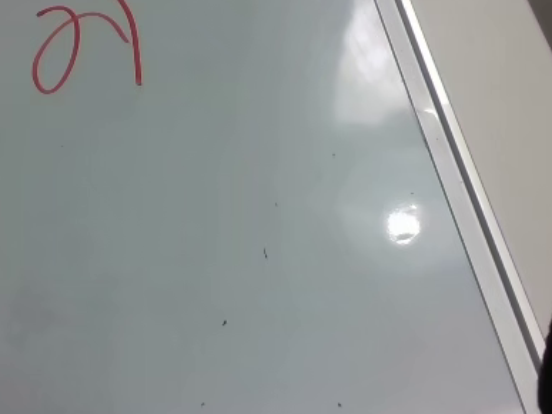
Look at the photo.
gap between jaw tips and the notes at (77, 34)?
14.1 inches

